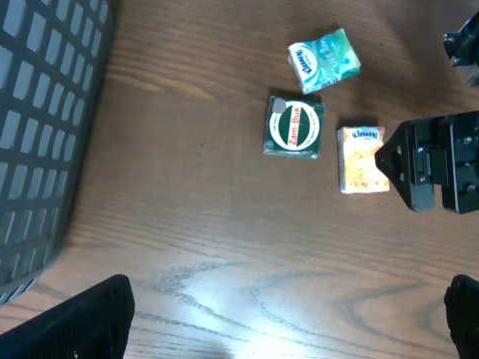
<question>Give me the depth of the mint wipes pack at (322, 59). (Unit: millimetres) Number only.</question>
<answer>358</answer>
<question>Give your best guess for how wide the mint wipes pack at (322, 59) is. (Unit: millimetres) Number only.</question>
<answer>69</answer>
